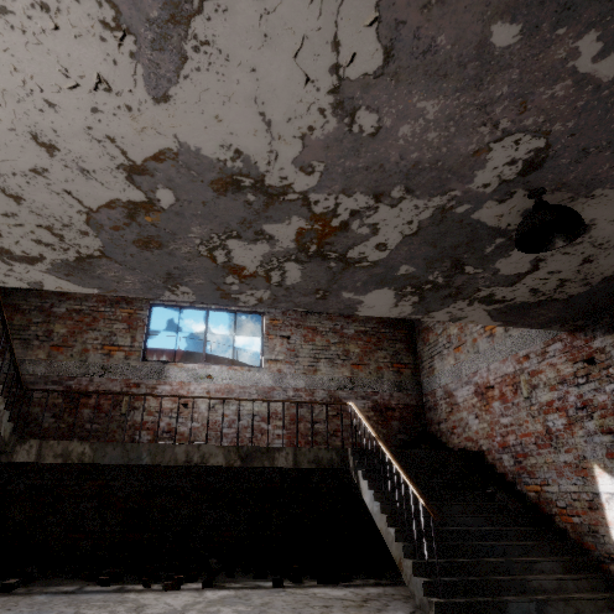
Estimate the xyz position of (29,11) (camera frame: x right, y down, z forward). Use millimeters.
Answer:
(-1293, -1364, 1824)

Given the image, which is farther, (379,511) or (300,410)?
(300,410)

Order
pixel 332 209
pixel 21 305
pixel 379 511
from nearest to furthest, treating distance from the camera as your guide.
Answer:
1. pixel 332 209
2. pixel 379 511
3. pixel 21 305

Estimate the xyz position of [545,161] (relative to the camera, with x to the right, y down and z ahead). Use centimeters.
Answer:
(157, -96, 280)

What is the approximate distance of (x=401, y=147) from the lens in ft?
8.68

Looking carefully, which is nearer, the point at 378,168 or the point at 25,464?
the point at 378,168

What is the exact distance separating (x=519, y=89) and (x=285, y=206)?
160cm

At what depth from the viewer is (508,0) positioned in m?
1.91

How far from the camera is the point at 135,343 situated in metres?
8.17

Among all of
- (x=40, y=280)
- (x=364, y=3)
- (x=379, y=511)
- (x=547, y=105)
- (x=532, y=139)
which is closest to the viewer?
(x=364, y=3)

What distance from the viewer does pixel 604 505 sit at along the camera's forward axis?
192 inches

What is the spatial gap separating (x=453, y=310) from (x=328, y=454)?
10.7ft

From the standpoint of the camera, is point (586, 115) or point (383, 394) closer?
point (586, 115)

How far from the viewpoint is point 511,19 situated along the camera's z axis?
78.0 inches

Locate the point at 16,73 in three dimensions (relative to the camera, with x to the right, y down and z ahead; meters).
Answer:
(-1.55, -1.24, 2.08)

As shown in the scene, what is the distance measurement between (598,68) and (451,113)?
707mm

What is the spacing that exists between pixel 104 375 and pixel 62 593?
4.19m

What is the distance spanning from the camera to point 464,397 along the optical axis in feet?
25.3

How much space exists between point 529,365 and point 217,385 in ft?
18.6

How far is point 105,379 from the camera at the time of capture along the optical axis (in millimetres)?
7725

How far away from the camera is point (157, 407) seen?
25.4 ft

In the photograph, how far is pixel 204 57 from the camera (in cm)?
206

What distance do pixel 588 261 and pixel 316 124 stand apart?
123 inches
